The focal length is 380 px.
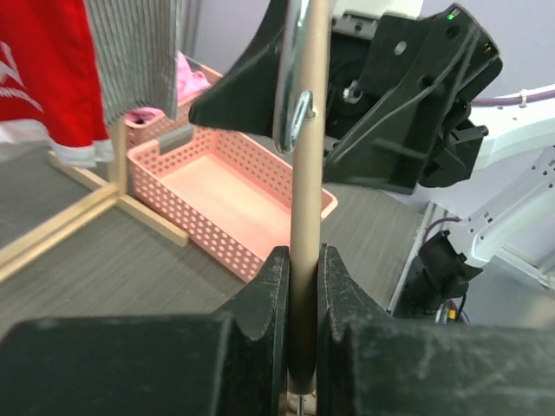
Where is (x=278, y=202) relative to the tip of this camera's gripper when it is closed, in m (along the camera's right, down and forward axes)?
(-0.005, -0.029, 0.579)

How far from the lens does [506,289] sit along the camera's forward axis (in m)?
0.735

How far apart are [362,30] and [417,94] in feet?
0.252

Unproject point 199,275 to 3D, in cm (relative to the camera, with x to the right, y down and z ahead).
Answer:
(-11.7, 10.1, 57.4)

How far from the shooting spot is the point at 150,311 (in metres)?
0.514

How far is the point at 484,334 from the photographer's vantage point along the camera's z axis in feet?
0.107

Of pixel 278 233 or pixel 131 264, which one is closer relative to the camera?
pixel 131 264

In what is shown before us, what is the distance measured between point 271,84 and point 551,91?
0.295 metres

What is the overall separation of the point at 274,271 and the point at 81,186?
0.612 m

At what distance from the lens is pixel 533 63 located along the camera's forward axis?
0.634m

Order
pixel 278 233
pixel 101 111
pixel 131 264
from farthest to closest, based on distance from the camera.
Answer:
pixel 278 233, pixel 131 264, pixel 101 111

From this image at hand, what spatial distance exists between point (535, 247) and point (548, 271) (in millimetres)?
60

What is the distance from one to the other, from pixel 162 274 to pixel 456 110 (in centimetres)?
44.3

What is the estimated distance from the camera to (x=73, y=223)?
561 mm

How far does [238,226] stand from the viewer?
25.94 inches

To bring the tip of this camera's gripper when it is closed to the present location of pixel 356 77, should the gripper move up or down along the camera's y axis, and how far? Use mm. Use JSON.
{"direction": "up", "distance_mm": 108}

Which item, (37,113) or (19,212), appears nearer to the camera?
(37,113)

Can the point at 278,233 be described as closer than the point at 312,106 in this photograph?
No

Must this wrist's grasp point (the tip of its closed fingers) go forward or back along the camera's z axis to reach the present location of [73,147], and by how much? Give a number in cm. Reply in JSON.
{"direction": "forward", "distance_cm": 12.8}

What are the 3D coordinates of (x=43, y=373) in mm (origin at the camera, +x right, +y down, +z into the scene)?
(-20, 14, 33)

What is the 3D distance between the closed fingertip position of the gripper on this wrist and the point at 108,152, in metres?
0.211

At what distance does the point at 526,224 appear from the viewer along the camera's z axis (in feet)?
1.576

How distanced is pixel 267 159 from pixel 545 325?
631 millimetres

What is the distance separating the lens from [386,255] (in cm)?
71.3

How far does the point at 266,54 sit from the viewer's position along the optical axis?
24.4 cm

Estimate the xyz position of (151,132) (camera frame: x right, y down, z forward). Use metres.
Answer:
(-0.224, -0.136, 0.689)

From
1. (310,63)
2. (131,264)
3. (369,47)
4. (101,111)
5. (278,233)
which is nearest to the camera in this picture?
(310,63)
